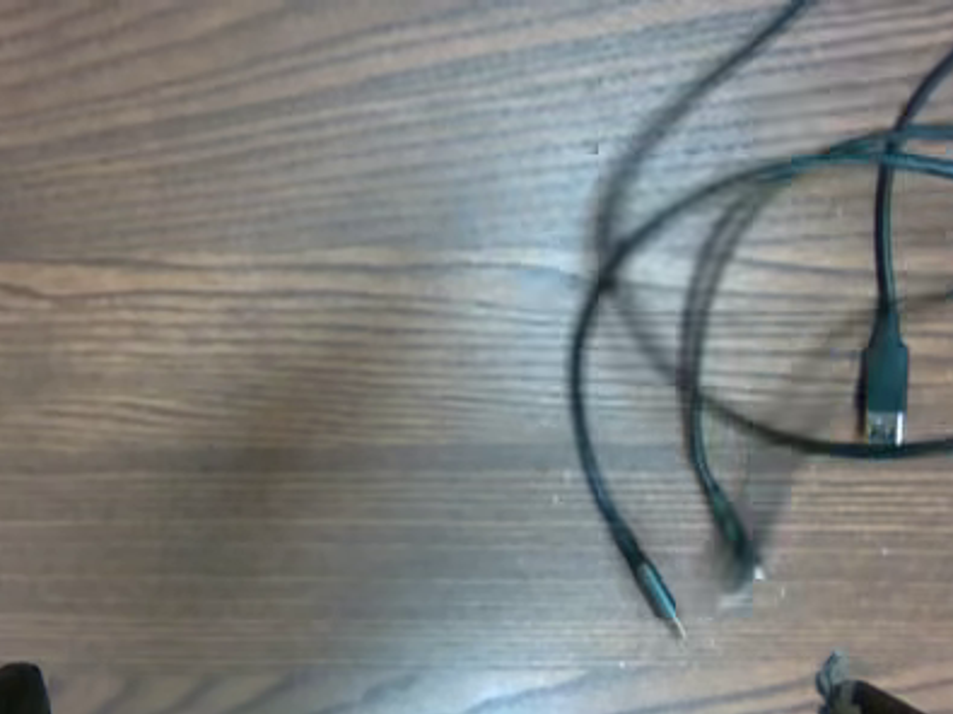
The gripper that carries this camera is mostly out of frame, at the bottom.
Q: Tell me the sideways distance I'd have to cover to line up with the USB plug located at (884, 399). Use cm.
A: right: 16.5
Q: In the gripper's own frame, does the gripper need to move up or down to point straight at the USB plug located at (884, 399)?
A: down
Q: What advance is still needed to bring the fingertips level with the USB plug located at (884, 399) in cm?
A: 19.9
